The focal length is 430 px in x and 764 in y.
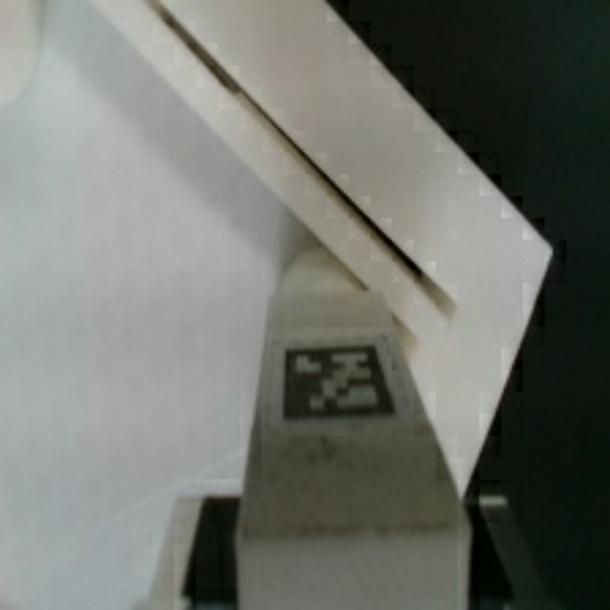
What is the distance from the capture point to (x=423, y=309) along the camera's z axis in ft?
0.402

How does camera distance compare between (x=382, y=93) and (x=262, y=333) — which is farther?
(x=262, y=333)

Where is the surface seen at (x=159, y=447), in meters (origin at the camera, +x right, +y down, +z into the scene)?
(-0.052, 0.029, 0.150)

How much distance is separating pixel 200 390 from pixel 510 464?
4.49 inches

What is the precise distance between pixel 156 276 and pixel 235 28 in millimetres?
56

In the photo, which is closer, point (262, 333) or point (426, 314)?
point (426, 314)

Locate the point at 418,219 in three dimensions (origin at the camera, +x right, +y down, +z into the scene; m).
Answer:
(0.030, -0.013, 0.119)

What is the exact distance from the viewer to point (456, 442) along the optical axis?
0.129m

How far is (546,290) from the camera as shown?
0.151 m

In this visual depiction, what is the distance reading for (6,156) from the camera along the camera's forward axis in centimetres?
13.2

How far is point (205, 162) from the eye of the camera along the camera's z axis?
136 mm

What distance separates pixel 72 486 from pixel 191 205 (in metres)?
0.070

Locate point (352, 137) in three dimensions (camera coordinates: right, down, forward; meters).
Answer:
(0.011, -0.024, 0.114)

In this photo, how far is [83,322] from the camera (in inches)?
5.57

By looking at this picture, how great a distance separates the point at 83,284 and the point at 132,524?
0.051 m

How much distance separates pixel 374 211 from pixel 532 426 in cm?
8.6

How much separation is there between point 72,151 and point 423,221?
107 millimetres

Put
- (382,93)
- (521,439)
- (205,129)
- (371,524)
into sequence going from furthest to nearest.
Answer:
1. (521,439)
2. (205,129)
3. (382,93)
4. (371,524)

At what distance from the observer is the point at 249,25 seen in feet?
0.355

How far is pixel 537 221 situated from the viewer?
0.484 feet

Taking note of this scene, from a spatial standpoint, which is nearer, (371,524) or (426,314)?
(371,524)

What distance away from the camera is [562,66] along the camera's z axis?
141 mm

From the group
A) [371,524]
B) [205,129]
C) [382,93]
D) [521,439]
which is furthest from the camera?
[521,439]
